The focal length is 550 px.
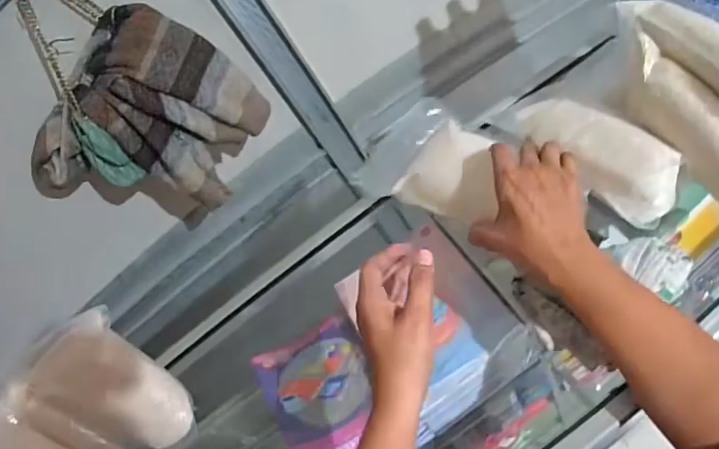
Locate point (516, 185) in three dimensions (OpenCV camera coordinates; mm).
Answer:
(144, -38, 491)

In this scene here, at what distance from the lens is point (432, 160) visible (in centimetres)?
61.4

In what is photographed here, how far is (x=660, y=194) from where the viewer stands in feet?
1.597

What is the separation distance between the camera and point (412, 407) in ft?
1.375

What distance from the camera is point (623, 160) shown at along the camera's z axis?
1.616ft

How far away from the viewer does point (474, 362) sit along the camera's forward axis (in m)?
0.606

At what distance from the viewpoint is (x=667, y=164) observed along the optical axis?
469 mm

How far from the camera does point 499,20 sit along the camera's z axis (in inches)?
52.24

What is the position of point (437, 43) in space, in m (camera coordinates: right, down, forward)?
(0.181, -0.437, 1.258)

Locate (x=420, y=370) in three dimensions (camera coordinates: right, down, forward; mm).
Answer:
(48, 116, 425)

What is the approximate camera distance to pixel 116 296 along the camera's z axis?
1255 millimetres

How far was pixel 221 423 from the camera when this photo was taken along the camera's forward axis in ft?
3.009

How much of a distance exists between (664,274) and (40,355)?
644 mm
